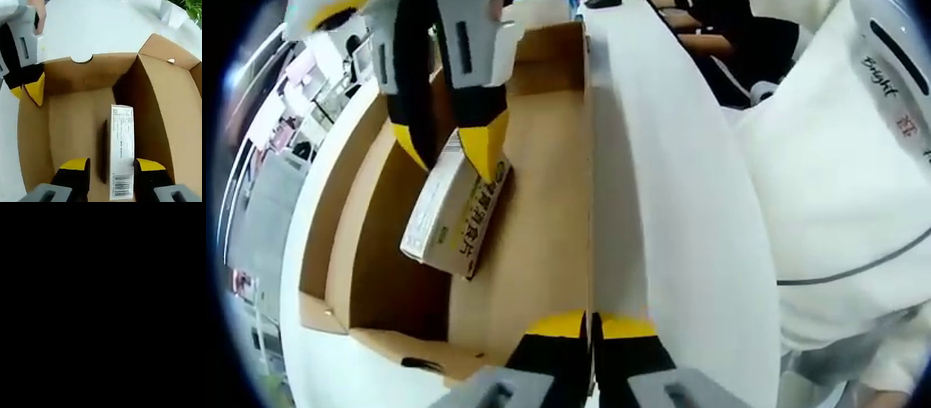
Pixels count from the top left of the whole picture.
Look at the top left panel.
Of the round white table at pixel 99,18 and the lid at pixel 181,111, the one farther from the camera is the round white table.
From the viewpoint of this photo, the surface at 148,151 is 13.2 cm away.
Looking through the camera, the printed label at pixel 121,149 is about 11.6 cm away.
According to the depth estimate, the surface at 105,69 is 16.3 cm from the camera.
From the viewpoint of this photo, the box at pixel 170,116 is 11.3 cm away.
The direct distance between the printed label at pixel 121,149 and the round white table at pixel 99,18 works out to 42.6 cm.
